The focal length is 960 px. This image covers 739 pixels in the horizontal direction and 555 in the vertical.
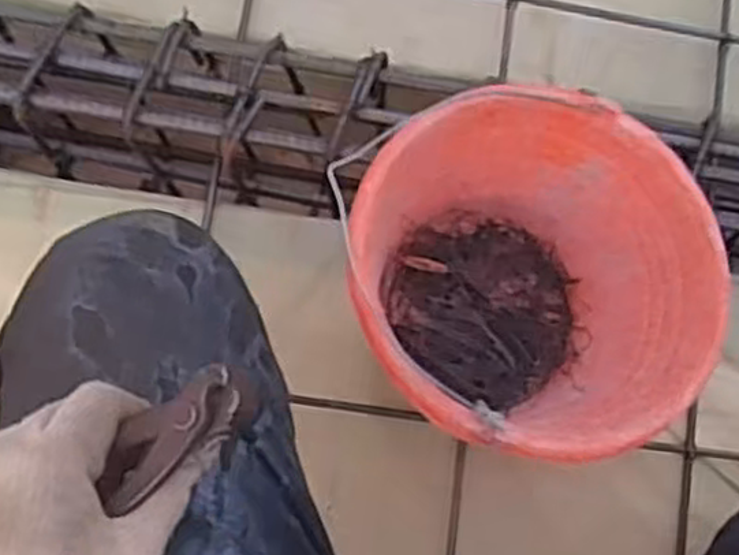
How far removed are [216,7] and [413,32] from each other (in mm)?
158

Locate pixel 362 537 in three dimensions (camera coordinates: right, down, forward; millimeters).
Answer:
(-4, 200, 717)

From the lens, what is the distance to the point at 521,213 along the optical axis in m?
0.742

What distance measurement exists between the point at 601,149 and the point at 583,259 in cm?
11.1

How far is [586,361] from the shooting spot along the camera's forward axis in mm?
708

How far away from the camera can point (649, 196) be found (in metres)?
0.638

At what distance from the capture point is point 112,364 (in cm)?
50.0

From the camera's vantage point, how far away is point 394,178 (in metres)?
0.596

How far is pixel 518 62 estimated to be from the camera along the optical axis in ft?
2.610

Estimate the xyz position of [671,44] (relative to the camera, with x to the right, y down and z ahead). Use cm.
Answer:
(25.2, -19.1, 80.3)

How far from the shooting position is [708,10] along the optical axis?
31.79 inches

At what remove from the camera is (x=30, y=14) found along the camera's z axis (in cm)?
79.4

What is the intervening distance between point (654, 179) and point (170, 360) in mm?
336

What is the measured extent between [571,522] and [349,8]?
1.479 feet

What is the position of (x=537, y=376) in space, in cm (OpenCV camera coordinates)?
(13.1, 7.7, 72.7)

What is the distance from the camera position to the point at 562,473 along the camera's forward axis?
2.369 feet
